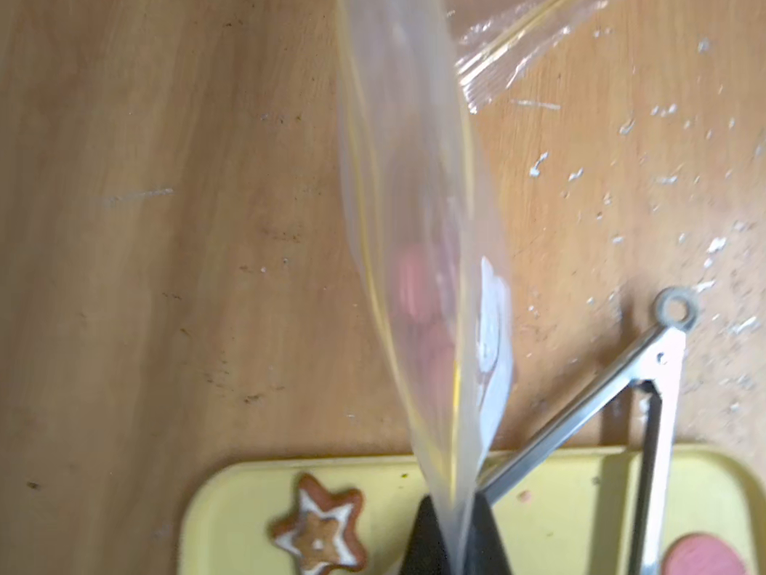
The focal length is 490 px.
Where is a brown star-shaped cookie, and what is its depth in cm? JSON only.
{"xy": [315, 535], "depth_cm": 25.7}
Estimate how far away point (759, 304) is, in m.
0.278
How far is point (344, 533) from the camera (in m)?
0.256
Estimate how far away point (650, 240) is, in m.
0.288
